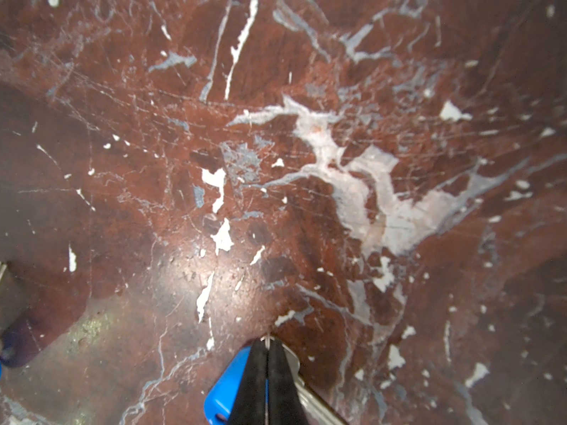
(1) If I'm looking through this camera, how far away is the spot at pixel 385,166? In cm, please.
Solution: 9.1
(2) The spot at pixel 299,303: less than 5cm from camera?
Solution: nope
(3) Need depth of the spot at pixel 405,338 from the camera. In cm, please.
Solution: 9.7
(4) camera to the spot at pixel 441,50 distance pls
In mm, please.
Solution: 85
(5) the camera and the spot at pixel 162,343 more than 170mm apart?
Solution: nope
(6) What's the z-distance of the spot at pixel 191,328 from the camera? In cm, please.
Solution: 10.9
